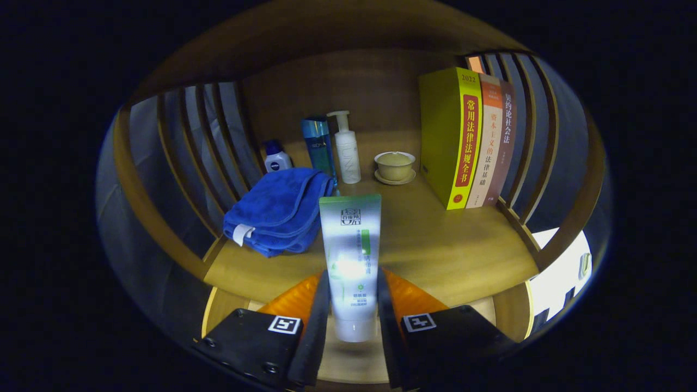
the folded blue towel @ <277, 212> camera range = 24.4 centimeters.
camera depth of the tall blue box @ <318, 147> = 32.7 centimeters.
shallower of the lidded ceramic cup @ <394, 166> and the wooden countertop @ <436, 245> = The wooden countertop.
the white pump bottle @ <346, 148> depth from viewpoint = 34.2 centimeters.
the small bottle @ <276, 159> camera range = 37.0 centimeters.
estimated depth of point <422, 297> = 8.9 centimeters.
